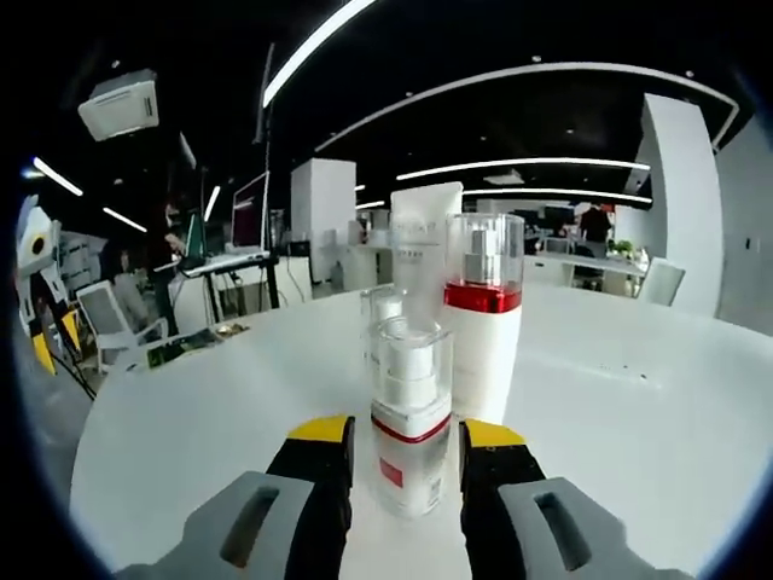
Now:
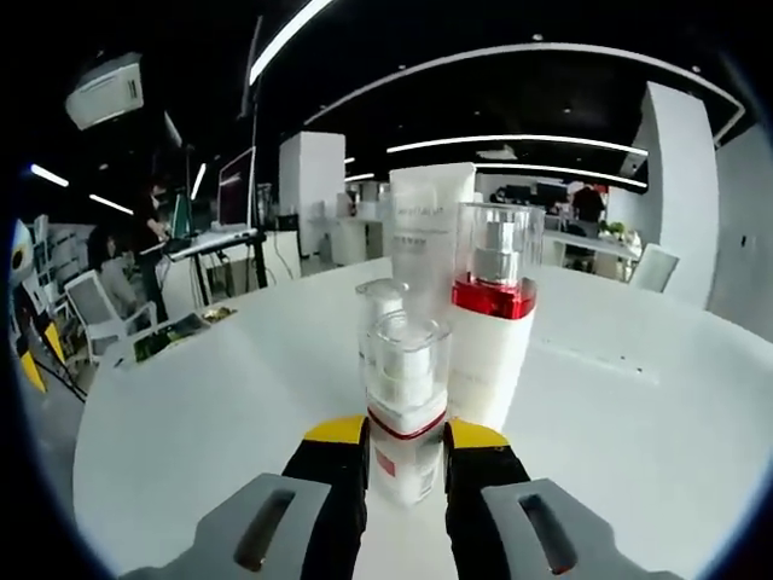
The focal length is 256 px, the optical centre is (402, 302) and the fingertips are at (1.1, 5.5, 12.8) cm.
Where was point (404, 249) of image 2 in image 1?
[404, 261]
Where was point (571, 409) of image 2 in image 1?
[575, 415]
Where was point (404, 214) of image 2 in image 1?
[402, 229]
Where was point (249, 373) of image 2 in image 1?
[258, 383]
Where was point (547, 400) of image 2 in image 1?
[551, 407]
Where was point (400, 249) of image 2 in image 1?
[401, 261]
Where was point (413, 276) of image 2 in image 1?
[412, 284]
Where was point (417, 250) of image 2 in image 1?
[415, 262]
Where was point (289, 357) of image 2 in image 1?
[297, 371]
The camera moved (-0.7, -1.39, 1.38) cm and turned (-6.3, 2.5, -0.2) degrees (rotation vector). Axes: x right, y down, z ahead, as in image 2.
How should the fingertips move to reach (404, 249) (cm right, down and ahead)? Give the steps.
Match in image 1: (404, 261)
Lens distortion: small
Corrected for the turn = (404, 261) rotated by (6.3, -2.5, 0.2) degrees = (393, 231)
Disparity in y = 231 - 249 = -18 px
Pixels from centre = 231 - 302 = -71 px
Depth = (focal length × move down - pixels from centre × move ahead) / disparity = (256 × (-1.39) - (-71) × 1.38) / (-18) = (-355.84 - (-97.98)) / (-18) = -257.86 / (-18) = 14.3 cm
Right of the camera = (x - centre x) × depth / focal length = (404 - 402) × 14.3 / 256 = 0.1 cm
Down from the camera = (y - centre y) × depth / focal length = (249 - 302) × 14.3 / 256 = -3.0 cm
Offset = (right, down, depth) - fingertips = (0.1, -3.0, 14.3) - (1.1, 5.5, 12.8) = (-1.0, -8.5, 1.5) cm
Is that point where the fingertips would close? no
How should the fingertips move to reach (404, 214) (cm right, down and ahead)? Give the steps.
Match in image 1: (402, 229)
Lens distortion: too large to triangulate
Estimated depth ≈ 13.7 cm
Right of the camera ≈ 0.1 cm
Down from the camera ≈ -4.9 cm
Offset = (right, down, depth) - fingertips = (0.1, -4.9, 13.7) - (1.1, 5.5, 12.8) = (-1.0, -10.4, 0.9) cm
Is that point where the fingertips would close? no
